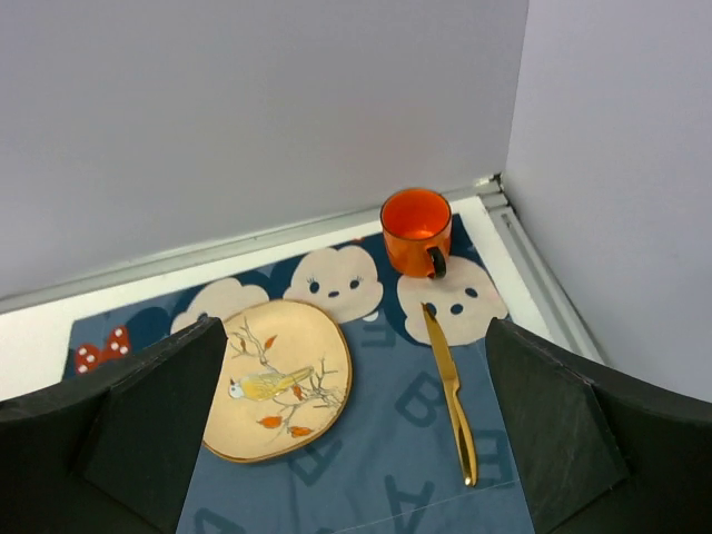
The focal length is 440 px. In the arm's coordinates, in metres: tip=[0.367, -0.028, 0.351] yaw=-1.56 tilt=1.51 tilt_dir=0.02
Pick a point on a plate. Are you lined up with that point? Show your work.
Plate: at (279, 378)
Going straight down, the gripper lands at: (411, 503)
Gap right in the image ≈ -0.146 m
Gap up in the image ≈ 0.135 m
Image right, in the arm's axes = (cos(yaw), sin(yaw)) = (cos(-1.56), sin(-1.56)) = (0.011, -1.000)
Image up, in the arm's axes = (-sin(yaw), cos(yaw)) = (1.000, 0.011)
Move = gap right · image right + gap up · image up = -0.146 · (0.011, -1.000) + 0.135 · (1.000, 0.011) = (0.133, 0.147) m
New position = tip + move = (0.367, -0.028) + (0.133, 0.147) = (0.500, 0.119) m
Distance to move = √(0.133² + 0.147²) = 0.198 m
Lined up (within 0.02 m)? 0.198 ≥ 0.02, so no
